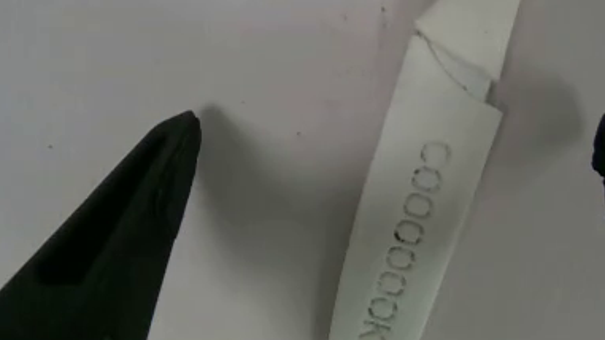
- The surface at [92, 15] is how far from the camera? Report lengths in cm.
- 13.2 centimeters
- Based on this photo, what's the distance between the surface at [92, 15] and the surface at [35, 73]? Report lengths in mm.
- 21 millimeters
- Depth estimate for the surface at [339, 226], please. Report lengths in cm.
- 13.9 centimeters
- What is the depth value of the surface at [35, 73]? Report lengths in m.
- 0.137 meters
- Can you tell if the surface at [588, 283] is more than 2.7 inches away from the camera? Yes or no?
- yes
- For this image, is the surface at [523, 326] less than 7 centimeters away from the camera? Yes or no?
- no
